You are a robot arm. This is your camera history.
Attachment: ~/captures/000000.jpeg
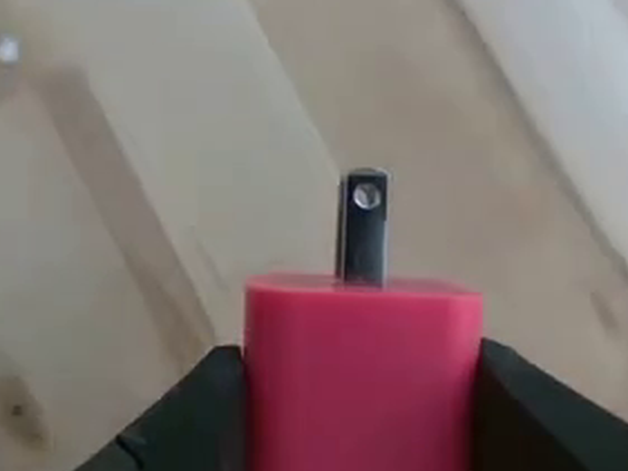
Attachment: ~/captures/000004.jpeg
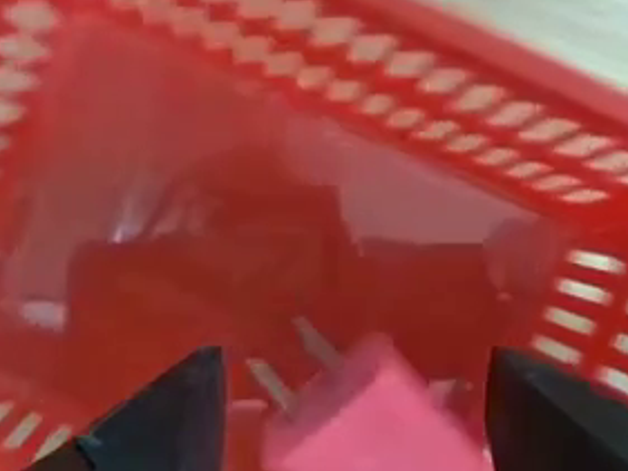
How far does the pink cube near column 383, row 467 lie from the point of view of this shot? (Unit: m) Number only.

0.138

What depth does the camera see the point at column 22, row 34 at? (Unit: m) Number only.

0.149

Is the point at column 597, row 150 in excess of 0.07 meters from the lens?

Yes.

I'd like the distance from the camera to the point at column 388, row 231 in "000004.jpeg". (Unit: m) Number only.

0.169

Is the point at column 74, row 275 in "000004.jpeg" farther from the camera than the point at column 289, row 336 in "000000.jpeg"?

Yes.

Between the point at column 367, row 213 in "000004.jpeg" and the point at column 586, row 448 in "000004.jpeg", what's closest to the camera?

point at column 586, row 448 in "000004.jpeg"

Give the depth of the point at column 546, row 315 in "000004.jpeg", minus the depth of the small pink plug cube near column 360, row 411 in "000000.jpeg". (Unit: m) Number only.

0.074

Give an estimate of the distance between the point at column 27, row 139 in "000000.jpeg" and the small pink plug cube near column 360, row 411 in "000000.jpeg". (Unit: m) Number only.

0.114

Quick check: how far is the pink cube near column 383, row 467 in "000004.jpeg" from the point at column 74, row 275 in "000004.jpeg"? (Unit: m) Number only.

0.081

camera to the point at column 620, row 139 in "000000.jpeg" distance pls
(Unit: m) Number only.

0.193

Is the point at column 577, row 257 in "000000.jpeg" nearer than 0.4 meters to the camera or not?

Yes.

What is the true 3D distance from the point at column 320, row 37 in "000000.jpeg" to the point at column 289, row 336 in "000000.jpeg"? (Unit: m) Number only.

0.109

